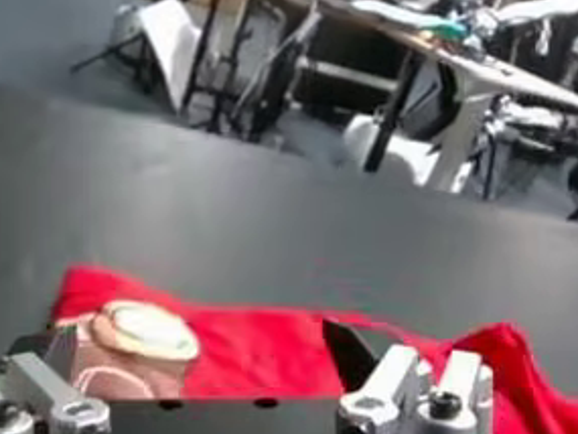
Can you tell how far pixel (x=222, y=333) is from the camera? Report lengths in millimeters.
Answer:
316 mm.
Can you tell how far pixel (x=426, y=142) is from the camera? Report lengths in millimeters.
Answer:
3152 mm.
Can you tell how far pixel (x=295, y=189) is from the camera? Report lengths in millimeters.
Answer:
548 mm.
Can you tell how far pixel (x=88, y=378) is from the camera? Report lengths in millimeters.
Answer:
239 mm.
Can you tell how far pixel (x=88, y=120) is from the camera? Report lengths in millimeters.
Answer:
519 mm.
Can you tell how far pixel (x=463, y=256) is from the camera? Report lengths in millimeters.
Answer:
546 mm.
